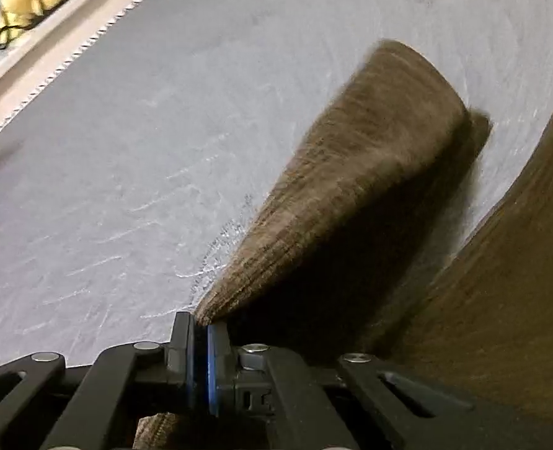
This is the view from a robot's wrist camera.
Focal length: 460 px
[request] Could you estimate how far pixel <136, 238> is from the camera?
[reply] Estimated at 48.2 cm.
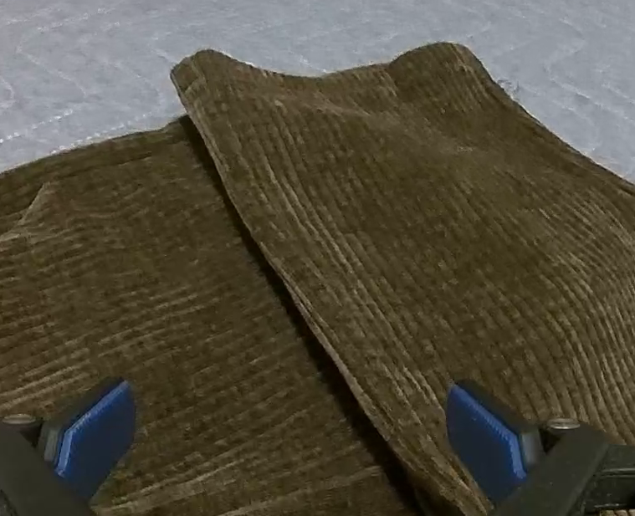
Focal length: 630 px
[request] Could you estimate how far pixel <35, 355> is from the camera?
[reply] Estimated at 23.7 cm.
